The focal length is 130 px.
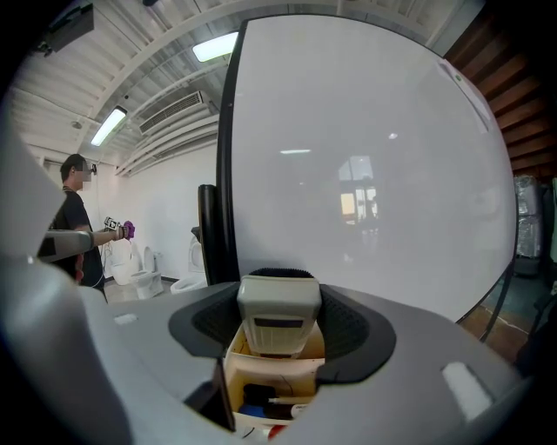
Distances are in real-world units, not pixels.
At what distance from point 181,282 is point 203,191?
173.6 cm

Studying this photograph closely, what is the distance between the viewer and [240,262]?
5.86 inches

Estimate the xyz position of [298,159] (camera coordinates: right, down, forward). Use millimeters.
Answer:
(22, -68, 139)

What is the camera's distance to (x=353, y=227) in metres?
0.14

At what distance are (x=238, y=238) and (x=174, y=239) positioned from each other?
8.132 ft

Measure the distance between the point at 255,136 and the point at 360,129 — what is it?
132mm

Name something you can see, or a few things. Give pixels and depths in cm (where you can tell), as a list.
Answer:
- black edge post (229, 165): 14.7 cm
- eraser (279, 314)
- whiteboard (373, 165): 13.0 cm

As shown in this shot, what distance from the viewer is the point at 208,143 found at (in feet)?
6.25

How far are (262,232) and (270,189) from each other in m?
0.05

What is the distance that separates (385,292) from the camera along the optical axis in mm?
140

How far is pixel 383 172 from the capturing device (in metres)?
0.13

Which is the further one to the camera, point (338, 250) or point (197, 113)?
point (197, 113)

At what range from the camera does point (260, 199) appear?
0.14 m

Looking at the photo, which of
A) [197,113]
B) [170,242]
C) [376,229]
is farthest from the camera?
[170,242]

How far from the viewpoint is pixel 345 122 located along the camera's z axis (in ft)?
0.43

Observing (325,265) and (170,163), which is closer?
(325,265)

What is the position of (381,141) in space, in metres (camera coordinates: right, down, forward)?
(0.130, -0.101, 0.127)

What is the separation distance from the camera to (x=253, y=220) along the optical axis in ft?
0.48
